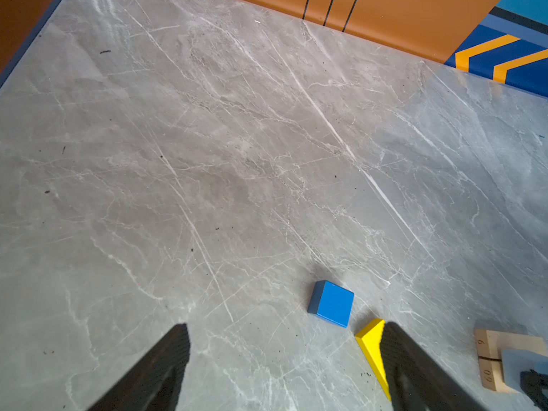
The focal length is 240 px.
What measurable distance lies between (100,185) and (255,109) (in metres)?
0.186

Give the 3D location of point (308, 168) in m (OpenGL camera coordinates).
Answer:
(0.042, 0.042, -0.290)

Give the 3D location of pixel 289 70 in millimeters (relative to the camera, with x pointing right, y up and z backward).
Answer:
(22, 180, -336)

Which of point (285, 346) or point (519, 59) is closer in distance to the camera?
point (285, 346)

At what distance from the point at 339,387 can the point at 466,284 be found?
0.188m

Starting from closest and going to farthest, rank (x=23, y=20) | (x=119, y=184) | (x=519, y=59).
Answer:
(x=119, y=184), (x=23, y=20), (x=519, y=59)

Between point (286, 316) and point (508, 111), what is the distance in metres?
0.492

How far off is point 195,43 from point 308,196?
0.803 ft

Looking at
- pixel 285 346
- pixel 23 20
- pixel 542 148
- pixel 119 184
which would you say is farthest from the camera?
pixel 542 148

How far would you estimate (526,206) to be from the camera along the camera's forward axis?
1.072ft

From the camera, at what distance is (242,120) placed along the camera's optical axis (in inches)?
11.68

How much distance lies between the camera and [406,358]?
0.075 metres

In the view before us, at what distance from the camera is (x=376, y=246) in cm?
27.1

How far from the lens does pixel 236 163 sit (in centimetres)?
27.7

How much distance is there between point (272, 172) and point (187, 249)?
11.9 centimetres

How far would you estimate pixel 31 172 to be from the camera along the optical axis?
0.241m

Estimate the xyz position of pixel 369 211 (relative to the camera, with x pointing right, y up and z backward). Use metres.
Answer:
(0.116, -0.006, -0.284)

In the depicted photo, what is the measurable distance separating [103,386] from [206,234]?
0.134m

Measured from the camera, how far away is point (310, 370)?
223 millimetres

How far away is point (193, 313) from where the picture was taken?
0.223 m

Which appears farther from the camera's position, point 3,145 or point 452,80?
point 452,80

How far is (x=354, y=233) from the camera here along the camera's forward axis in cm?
27.3
